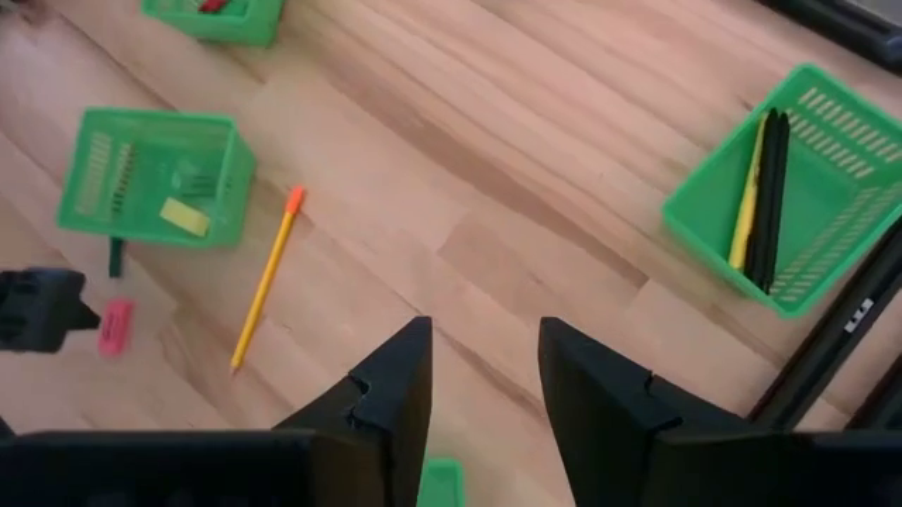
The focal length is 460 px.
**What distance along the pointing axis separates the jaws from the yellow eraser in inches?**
12.7 inches

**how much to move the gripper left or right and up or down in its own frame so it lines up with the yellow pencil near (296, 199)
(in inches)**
5.8 inches to the left, 1.7 inches down

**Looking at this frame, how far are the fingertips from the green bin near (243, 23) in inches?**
16.3 inches

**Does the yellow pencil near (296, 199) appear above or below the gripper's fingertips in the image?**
Above

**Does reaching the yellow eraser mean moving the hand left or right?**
Left

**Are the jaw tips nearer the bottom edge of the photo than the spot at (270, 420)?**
No

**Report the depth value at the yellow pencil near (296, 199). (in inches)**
16.5 inches

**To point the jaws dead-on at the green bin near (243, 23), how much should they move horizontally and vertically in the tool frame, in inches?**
7.5 inches to the left, 4.3 inches up

